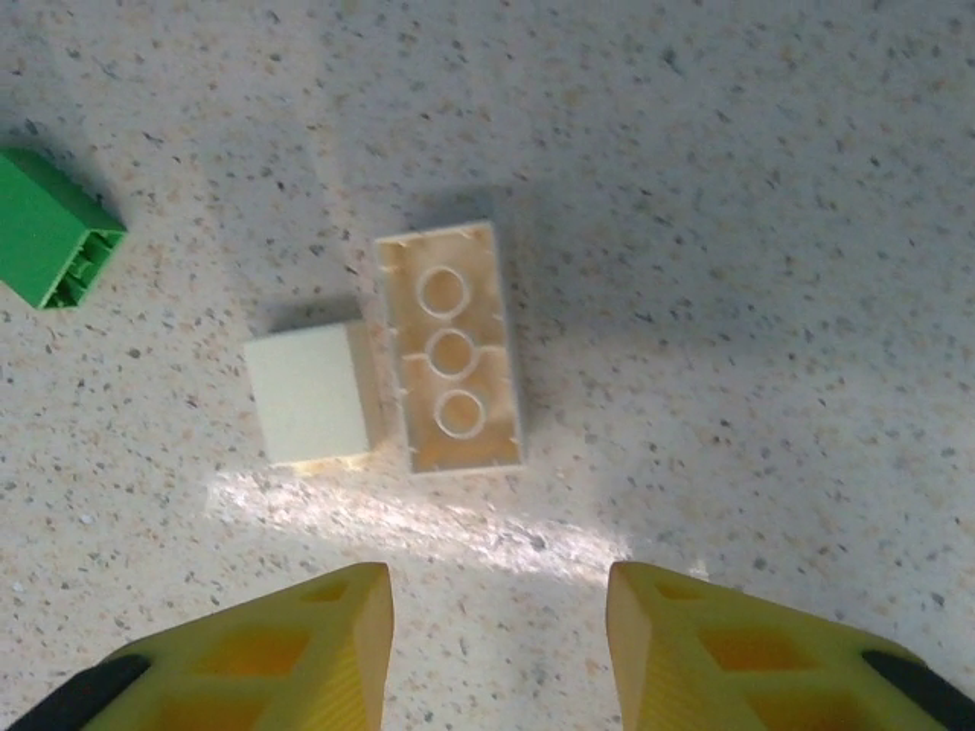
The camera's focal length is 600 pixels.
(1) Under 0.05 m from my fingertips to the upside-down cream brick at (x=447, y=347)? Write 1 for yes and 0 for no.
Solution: 0
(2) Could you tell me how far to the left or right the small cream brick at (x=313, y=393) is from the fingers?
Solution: 0.051 m to the left
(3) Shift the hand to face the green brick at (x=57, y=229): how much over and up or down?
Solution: 0.126 m to the left; 0.034 m up
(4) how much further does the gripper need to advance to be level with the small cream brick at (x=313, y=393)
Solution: 0.079 m
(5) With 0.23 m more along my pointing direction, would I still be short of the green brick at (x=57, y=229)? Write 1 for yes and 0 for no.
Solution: 0
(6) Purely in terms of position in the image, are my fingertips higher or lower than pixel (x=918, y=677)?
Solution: higher
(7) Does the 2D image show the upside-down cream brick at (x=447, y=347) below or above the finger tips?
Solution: above
